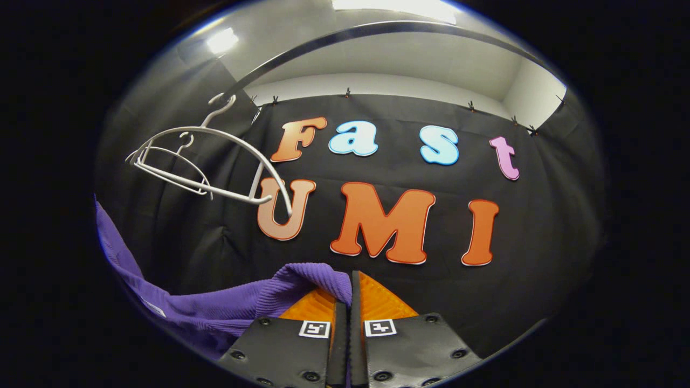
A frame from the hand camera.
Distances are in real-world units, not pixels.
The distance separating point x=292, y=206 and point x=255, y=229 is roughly 0.293 m.
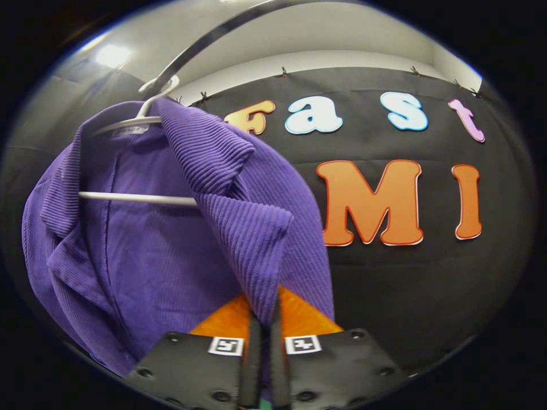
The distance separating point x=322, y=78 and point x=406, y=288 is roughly 1.063 m.
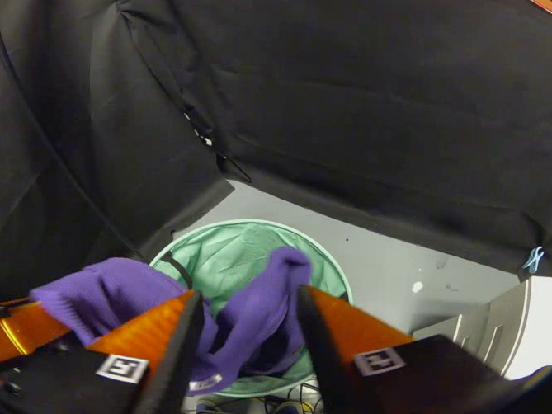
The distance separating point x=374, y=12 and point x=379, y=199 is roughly 0.623 m.
